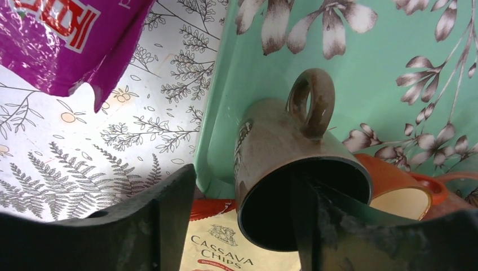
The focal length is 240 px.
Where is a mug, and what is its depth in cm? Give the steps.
Location: (287, 147)
Endpoints: (235, 185), (341, 144)
Size in pixels = √((341 − 235)² + (185 − 144)²) = 114 px
Physical size ≈ 5.3 cm
Distance from the camera = focal length × physical size / size in pixels = 240 × 5.3 / 114 = 11.2 cm
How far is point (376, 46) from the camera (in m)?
0.17
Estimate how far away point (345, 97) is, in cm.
18.5
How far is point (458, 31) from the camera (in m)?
0.17
